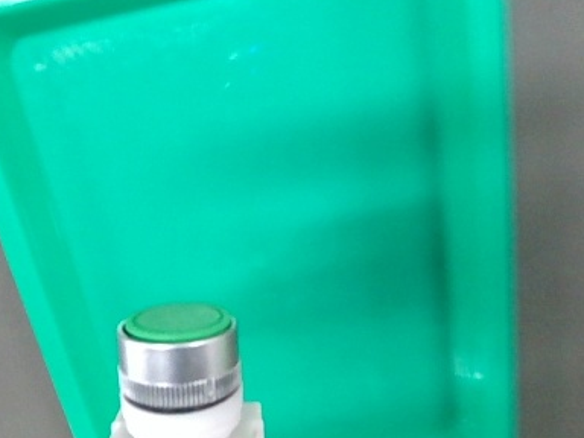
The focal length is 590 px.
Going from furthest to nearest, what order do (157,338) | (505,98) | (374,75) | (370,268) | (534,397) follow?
1. (534,397)
2. (370,268)
3. (374,75)
4. (505,98)
5. (157,338)

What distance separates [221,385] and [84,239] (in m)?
0.23

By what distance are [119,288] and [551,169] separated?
0.25 m

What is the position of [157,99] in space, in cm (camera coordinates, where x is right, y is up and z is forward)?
(-7.1, 6.3, 31.3)

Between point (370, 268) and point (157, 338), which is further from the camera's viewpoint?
point (370, 268)

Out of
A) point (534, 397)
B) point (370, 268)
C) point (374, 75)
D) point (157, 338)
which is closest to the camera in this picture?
point (157, 338)

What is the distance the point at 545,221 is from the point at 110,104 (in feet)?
0.81

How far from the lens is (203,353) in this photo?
12.3 centimetres

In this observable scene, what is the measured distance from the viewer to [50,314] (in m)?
0.31

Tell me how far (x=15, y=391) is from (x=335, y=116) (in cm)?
26.5

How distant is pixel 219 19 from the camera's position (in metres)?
0.30

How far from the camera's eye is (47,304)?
311 millimetres

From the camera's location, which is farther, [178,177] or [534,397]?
[534,397]

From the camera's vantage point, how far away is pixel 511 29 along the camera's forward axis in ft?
1.04

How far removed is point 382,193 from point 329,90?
2.50 inches

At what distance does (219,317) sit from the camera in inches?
5.42

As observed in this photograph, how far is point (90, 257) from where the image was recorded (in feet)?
1.10

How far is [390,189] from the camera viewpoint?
33.5cm

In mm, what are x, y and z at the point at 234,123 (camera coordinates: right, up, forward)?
(-31, 50, 319)

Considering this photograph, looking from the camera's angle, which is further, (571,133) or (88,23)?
(571,133)

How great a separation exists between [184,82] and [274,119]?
0.166 feet

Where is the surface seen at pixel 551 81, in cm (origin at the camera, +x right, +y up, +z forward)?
(13.1, 6.9, 32.5)

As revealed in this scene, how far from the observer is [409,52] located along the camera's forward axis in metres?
0.31
